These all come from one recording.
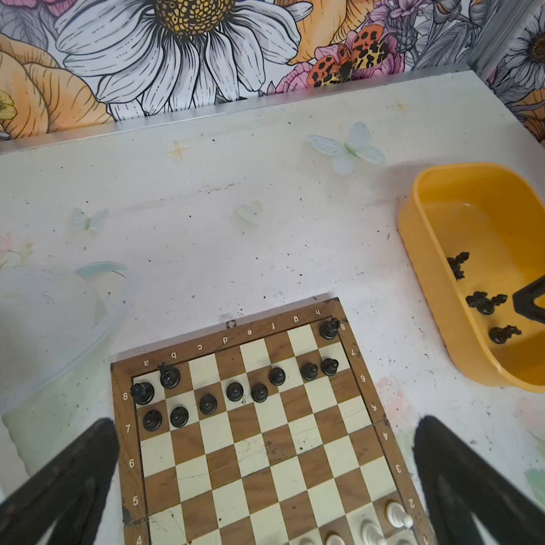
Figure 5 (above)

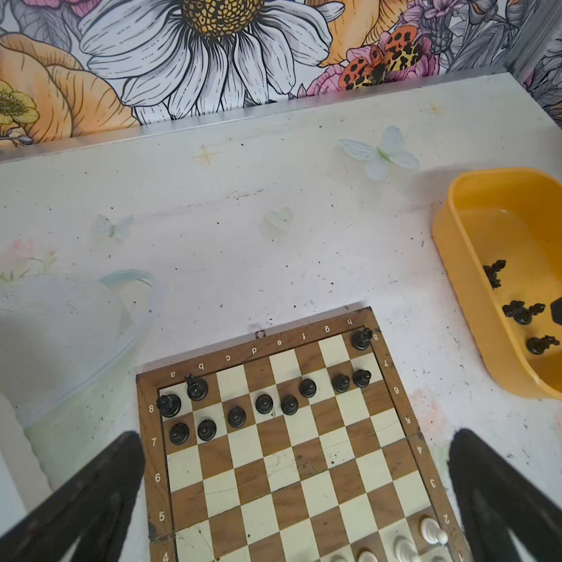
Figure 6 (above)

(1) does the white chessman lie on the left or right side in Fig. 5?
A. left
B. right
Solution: B
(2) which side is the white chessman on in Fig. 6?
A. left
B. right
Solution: B
